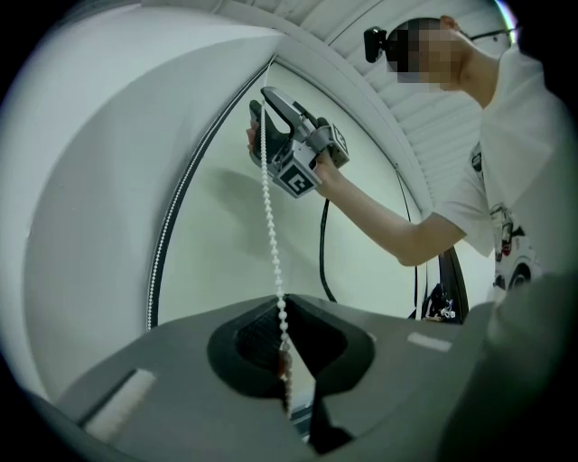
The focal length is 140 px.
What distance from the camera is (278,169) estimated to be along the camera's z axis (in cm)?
21.1

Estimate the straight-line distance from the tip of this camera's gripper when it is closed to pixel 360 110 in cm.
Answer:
139.5

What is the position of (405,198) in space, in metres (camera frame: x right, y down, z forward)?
(1.287, -0.345, 1.191)

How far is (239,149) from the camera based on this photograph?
30.8cm

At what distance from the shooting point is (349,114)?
85.9 centimetres

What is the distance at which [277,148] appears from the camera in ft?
0.687

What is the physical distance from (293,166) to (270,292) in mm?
235

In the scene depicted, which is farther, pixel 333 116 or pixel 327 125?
pixel 333 116

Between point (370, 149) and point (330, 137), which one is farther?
point (370, 149)

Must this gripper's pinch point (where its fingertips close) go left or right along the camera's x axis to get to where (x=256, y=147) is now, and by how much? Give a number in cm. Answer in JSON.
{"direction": "left", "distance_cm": 5.9}

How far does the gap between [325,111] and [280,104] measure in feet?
2.490

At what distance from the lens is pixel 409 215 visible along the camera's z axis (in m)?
1.098

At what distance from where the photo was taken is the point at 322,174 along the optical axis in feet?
0.723

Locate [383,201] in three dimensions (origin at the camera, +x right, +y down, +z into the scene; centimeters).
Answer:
(57.5, -16.9, 71.3)

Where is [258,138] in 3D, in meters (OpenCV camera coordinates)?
(-0.048, -0.153, 0.200)

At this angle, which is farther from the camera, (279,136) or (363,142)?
(363,142)

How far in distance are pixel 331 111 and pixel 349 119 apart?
265mm

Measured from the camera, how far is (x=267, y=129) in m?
0.211

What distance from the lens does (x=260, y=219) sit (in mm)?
288

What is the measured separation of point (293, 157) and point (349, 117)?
1.215 m

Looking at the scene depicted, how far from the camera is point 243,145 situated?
31.5 cm

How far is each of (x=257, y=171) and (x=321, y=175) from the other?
6.65 inches

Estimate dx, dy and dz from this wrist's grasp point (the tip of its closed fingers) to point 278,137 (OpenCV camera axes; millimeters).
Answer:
(-24, -218, 106)

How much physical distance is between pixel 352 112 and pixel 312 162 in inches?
46.70
